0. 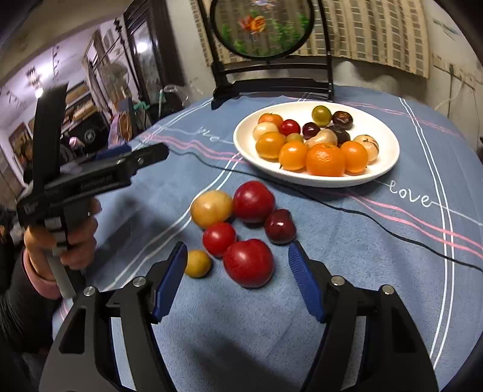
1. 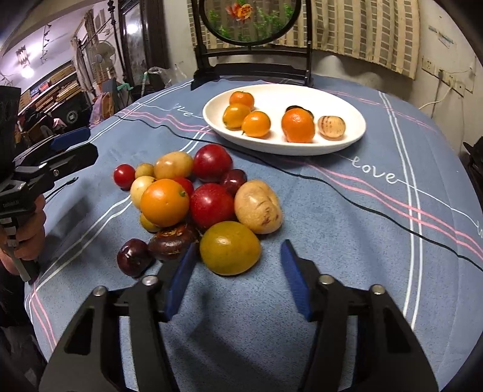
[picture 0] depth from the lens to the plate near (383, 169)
15.3 centimeters
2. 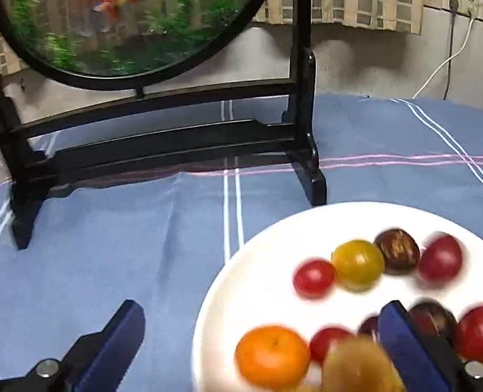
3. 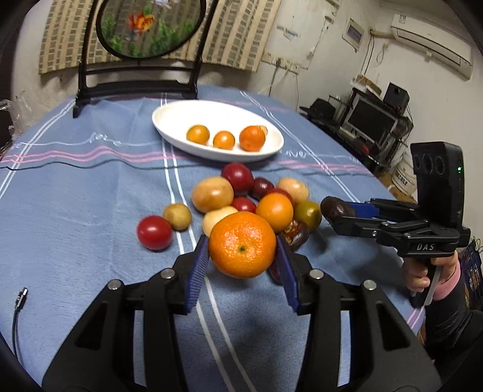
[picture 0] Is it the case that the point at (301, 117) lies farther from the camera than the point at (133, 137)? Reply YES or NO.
NO
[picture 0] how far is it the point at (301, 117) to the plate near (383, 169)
21.2 centimeters
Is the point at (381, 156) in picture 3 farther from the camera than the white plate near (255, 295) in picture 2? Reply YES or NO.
YES
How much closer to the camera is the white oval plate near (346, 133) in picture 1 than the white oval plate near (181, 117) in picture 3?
12.6 centimeters
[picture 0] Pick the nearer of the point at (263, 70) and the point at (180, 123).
the point at (180, 123)
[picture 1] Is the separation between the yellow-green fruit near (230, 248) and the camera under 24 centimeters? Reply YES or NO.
YES
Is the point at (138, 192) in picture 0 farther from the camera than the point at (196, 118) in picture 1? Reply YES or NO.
NO
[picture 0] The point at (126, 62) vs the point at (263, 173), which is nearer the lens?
the point at (263, 173)
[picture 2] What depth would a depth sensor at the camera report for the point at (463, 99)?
94.7 centimeters
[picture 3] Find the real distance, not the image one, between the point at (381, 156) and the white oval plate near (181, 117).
127.9 centimeters
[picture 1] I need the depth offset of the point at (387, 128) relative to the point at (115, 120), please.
-14.6 centimeters
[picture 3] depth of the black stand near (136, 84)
39.3 centimeters
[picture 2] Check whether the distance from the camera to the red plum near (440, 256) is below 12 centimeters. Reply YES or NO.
NO
